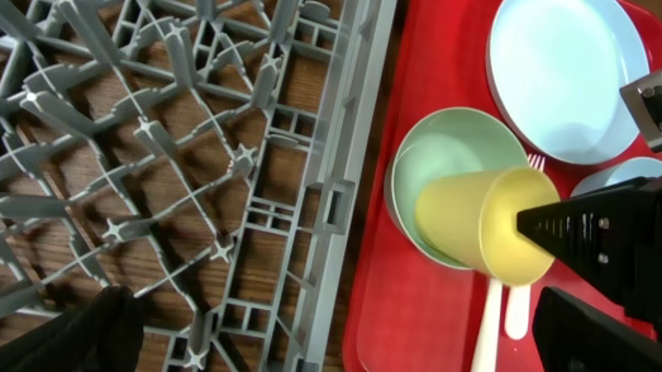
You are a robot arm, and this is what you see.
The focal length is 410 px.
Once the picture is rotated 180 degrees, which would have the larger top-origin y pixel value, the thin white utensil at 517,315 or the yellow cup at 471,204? the yellow cup
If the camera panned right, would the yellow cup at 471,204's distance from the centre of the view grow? no
